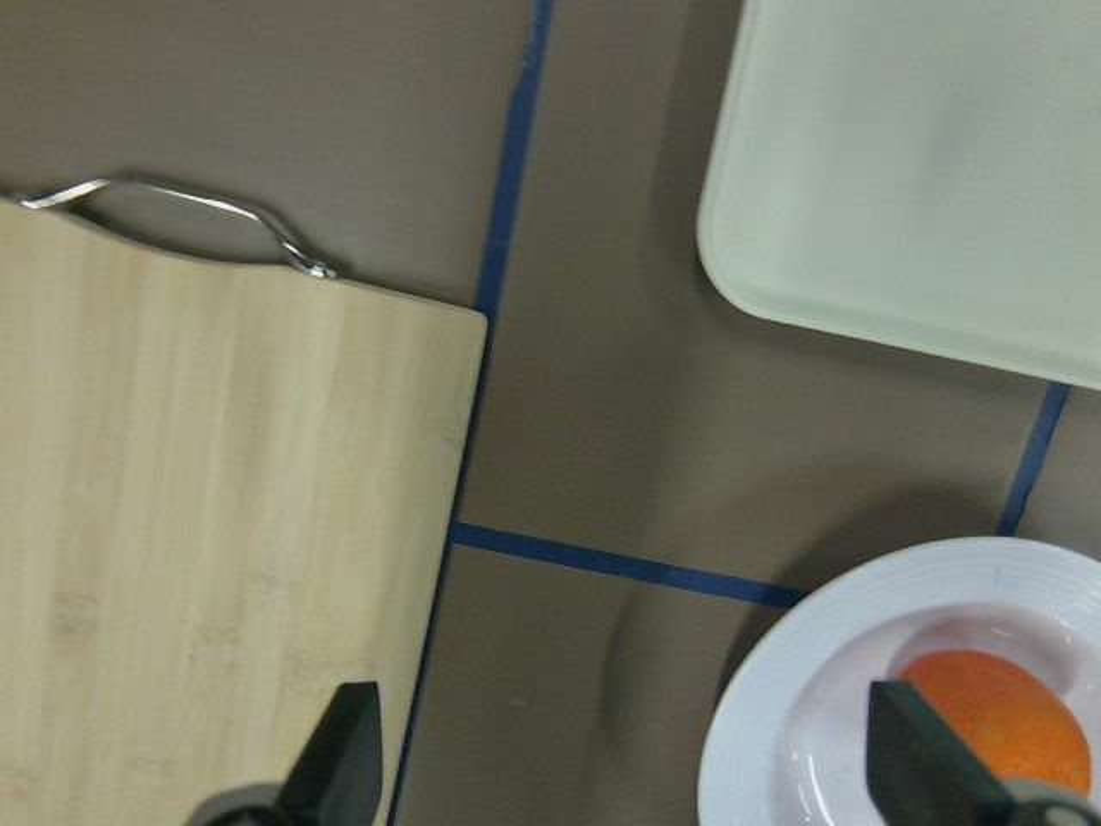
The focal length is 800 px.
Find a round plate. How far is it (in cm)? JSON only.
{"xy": [1019, 601], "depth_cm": 32.2}
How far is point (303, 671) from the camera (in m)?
0.34
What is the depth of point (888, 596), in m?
0.32
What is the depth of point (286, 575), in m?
0.33
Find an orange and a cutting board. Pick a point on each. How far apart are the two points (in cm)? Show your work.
Orange: pixel (1003, 713), depth: about 29.9 cm
Cutting board: pixel (231, 439), depth: about 31.8 cm
Gap in the image plane: about 31.5 cm
Depth gap = 31.8 - 29.9 = 1.9 cm
Total distance = sqrt(gap in the image plane^2 + depth gap^2) = sqrt(31.5^2 + 1.9^2) = 31.6 cm
